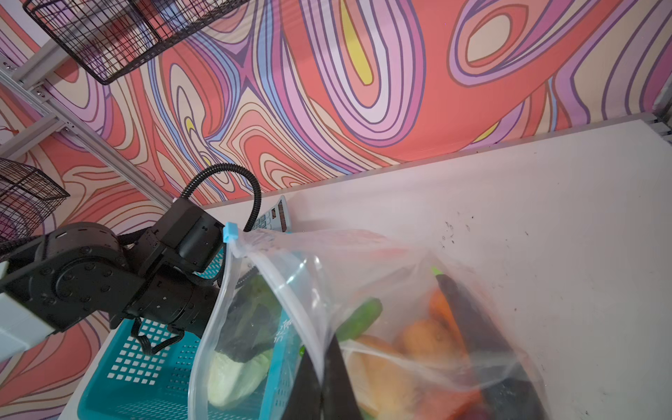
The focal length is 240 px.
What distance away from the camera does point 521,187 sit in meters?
0.391

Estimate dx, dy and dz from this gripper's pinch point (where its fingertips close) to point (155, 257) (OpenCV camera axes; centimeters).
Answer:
(-16.8, -0.5, 14.4)

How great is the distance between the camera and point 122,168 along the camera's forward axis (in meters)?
0.718

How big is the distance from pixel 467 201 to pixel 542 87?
22.0 centimetres

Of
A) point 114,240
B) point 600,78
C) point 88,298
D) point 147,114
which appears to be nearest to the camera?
point 88,298

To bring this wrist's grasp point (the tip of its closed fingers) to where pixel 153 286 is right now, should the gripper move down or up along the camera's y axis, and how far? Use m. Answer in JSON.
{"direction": "down", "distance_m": 0.024}

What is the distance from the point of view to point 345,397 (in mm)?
62

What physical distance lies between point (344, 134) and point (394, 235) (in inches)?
9.68

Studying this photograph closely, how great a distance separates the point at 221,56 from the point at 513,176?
58.5 cm

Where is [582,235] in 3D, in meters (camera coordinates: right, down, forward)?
(0.353, 0.032, 0.318)

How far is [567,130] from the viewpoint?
431 millimetres

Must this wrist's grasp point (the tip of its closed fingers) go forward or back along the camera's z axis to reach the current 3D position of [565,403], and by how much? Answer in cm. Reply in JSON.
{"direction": "forward", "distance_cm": 14.5}

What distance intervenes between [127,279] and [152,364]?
0.348 meters

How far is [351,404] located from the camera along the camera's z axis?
0.198 ft

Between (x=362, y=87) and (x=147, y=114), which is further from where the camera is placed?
(x=147, y=114)

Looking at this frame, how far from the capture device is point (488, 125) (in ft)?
1.525

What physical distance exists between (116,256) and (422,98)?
0.509 metres

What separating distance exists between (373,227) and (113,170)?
0.779 meters

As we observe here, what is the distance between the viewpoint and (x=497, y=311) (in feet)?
1.003

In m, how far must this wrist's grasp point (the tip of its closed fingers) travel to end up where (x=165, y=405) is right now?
0.469

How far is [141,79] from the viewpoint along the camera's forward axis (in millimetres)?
533

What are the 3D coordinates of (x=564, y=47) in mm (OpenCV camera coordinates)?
(372, -233, 362)

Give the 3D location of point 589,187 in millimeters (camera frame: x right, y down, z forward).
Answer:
(397, -30, 349)

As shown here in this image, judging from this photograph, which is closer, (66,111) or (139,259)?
(139,259)

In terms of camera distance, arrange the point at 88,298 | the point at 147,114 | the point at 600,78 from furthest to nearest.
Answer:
the point at 147,114 → the point at 600,78 → the point at 88,298

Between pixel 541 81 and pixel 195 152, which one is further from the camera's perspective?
pixel 195 152

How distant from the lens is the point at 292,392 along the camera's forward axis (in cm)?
6.5
